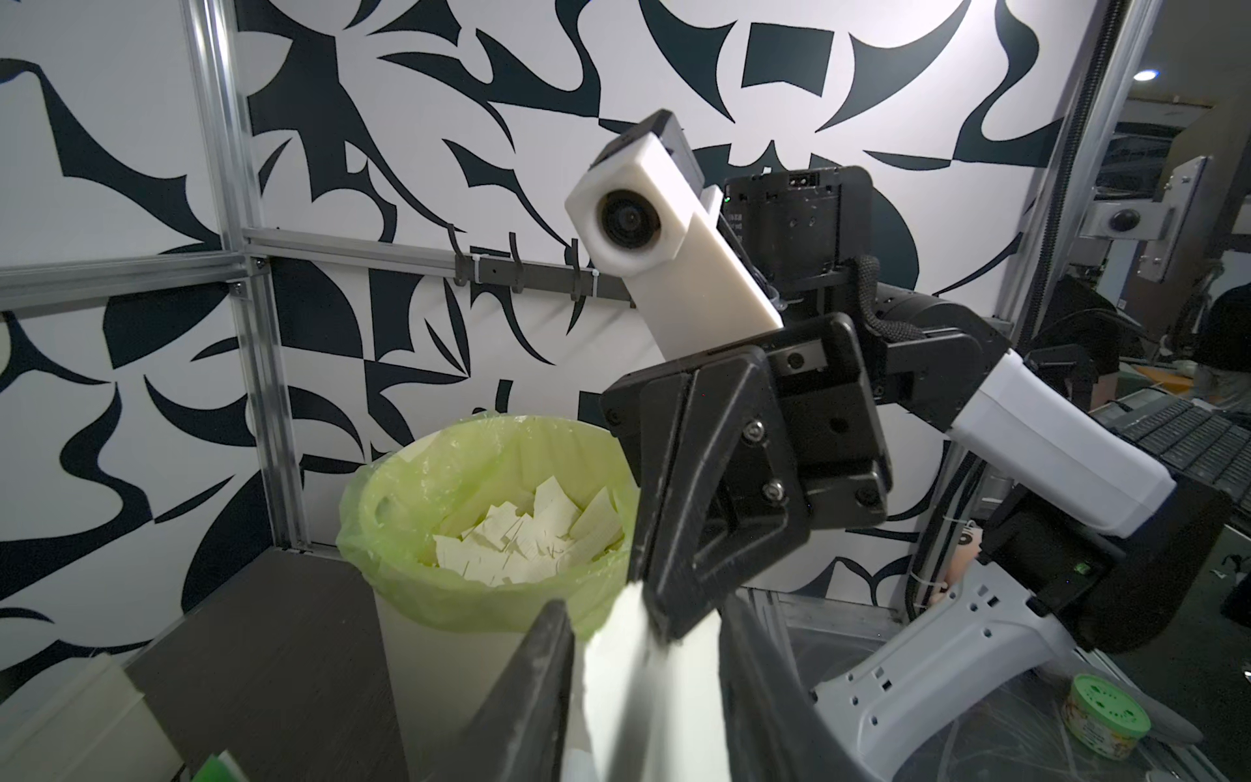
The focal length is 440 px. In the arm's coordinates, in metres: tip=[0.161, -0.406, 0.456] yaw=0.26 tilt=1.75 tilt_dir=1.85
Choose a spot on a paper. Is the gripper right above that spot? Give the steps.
Paper: pixel (629, 691)
Going straight down, the gripper lands at: (635, 652)
Offset right in the image ≈ 0.000 m
Offset up in the image ≈ -0.005 m
Image right, in the arm's axes = (cos(yaw), sin(yaw)) = (cos(0.26), sin(0.26)) = (0.966, 0.257)
Image up, in the arm's axes = (-sin(yaw), cos(yaw)) = (-0.257, 0.966)
Move = offset right × image right + offset up × image up = 0.000 × (0.966, 0.257) + (-0.005) × (-0.257, 0.966) = (0.001, -0.005) m
Goal = tip + move = (0.161, -0.406) + (0.001, -0.005) = (0.162, -0.411) m
Distance to move = √(0.001² + (-0.005)²) = 0.005 m
Lined up (within 0.02 m)? 0.005 < 0.02, so yes
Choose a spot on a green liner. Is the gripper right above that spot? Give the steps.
Green liner: pixel (473, 473)
Going straight down, the gripper lands at: (635, 652)
Offset right in the image ≈ -0.170 m
Offset up in the image ≈ 0.360 m
Image right, in the arm's axes = (cos(yaw), sin(yaw)) = (cos(0.26), sin(0.26)) = (0.966, 0.257)
Image up, in the arm's axes = (-sin(yaw), cos(yaw)) = (-0.257, 0.966)
Move = offset right × image right + offset up × image up = -0.170 × (0.966, 0.257) + 0.360 × (-0.257, 0.966) = (-0.257, 0.304) m
Goal = tip + move = (0.161, -0.406) + (-0.257, 0.304) = (-0.096, -0.102) m
Distance to move = √((-0.257)² + 0.304²) = 0.398 m
Lined up (within 0.02 m)? 0.398 ≥ 0.02, so no
